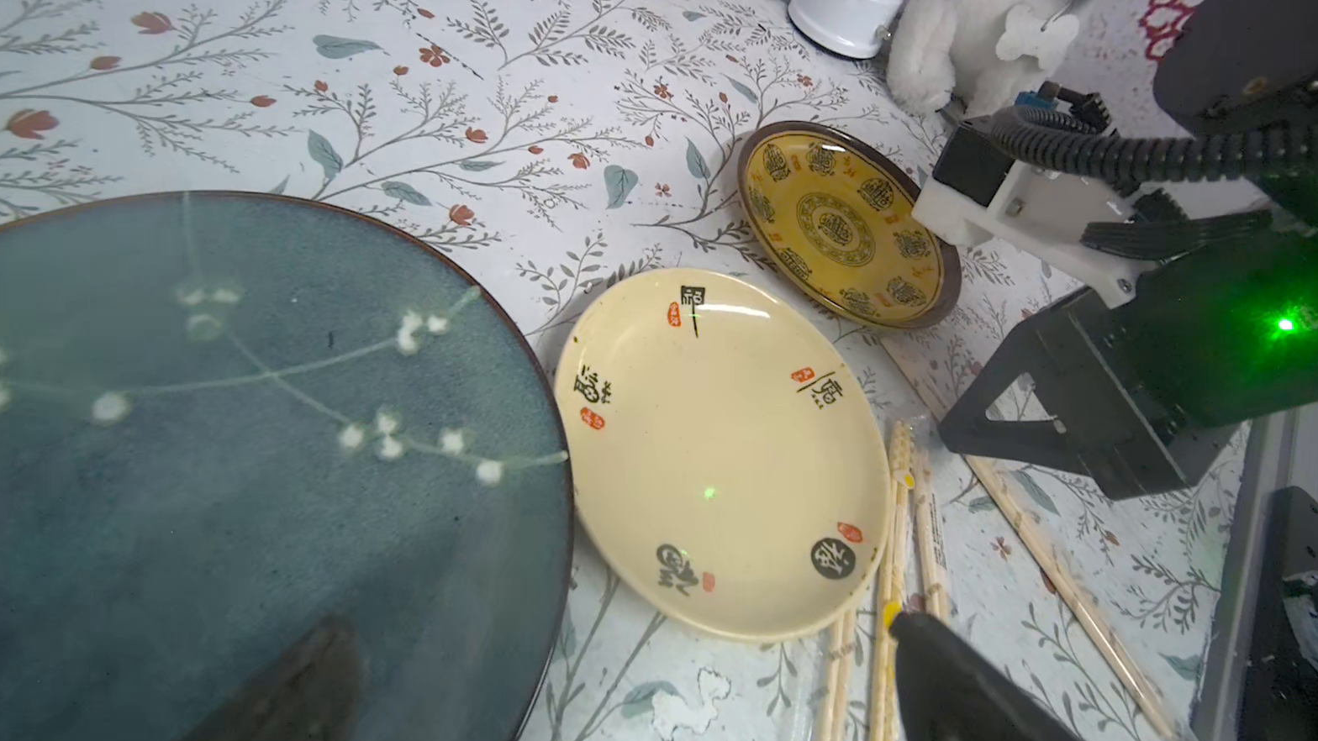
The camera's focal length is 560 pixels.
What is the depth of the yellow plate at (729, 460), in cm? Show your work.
Physical span ≈ 14.6 cm
Opposite edges: (690, 270), (762, 640)
Span in the image = √((762 − 690)² + (640 − 270)²) = 377 px
Depth = focal length × physical span ÷ span in the image = 560 × 14.6 ÷ 377 = 21.7 cm
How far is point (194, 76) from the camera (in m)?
0.26
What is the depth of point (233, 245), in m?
0.20
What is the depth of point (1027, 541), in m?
0.27
